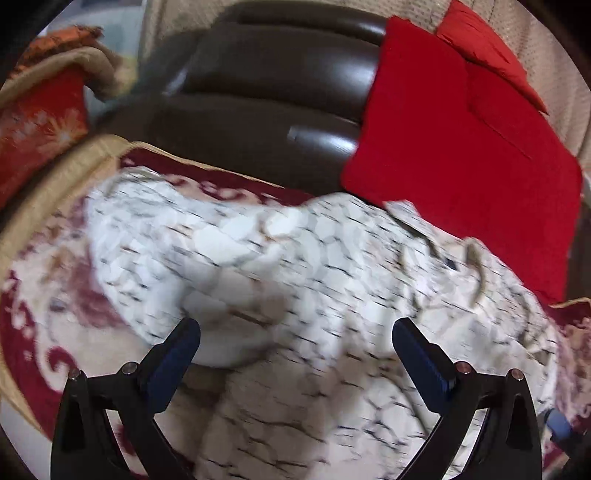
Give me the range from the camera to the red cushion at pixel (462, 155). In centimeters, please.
about 36.6 centimetres
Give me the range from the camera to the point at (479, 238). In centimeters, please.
about 40.3 centimetres
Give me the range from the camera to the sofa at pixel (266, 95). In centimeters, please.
about 42.5 centimetres
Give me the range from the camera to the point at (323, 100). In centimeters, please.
about 40.5 centimetres
